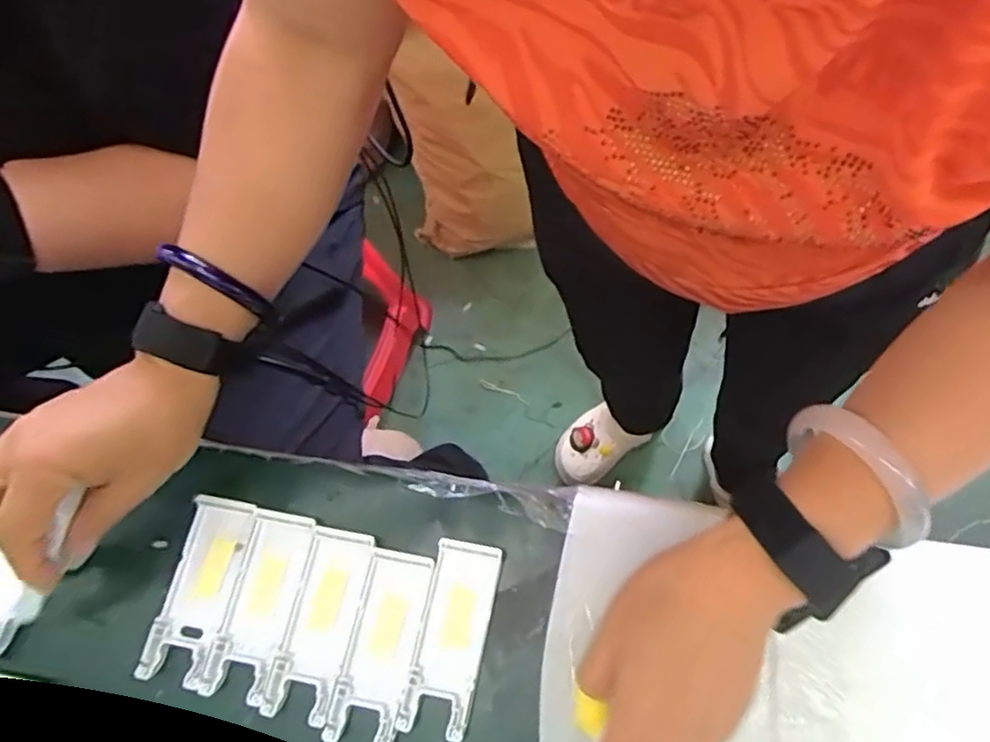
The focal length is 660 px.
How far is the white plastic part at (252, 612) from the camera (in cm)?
40.0
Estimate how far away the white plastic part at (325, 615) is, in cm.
39.5
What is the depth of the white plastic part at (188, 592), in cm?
40.1
